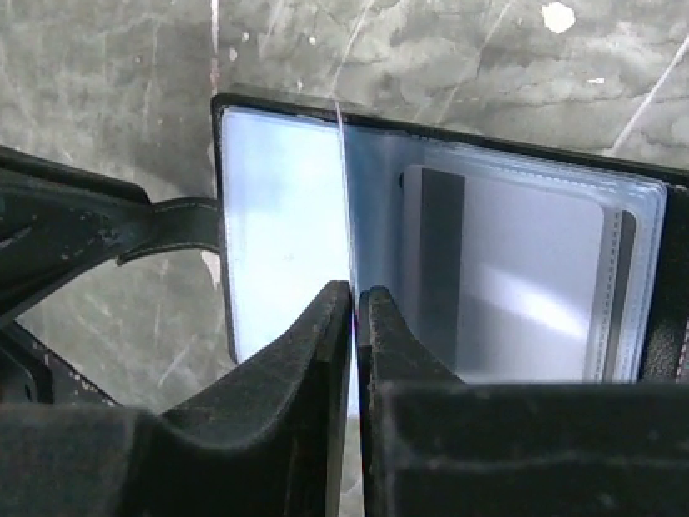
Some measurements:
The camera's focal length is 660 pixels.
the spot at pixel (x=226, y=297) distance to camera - 9.7 in
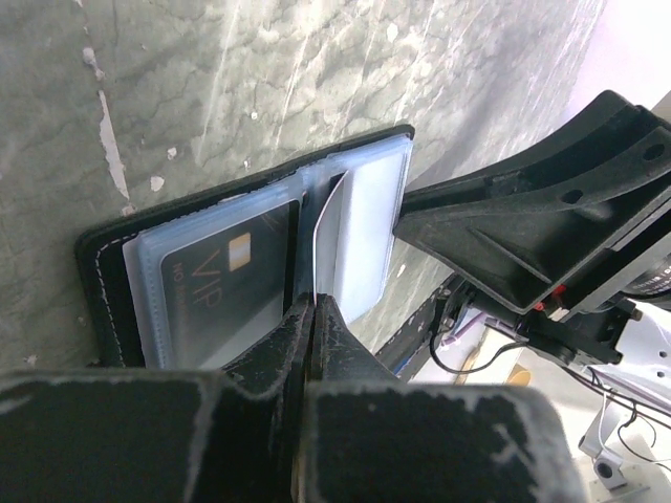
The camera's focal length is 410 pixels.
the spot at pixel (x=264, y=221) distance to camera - 5.4 in
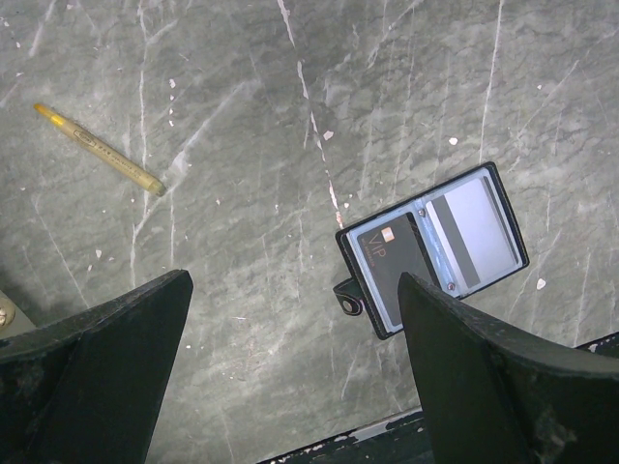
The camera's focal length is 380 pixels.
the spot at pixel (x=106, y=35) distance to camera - 11.2 in
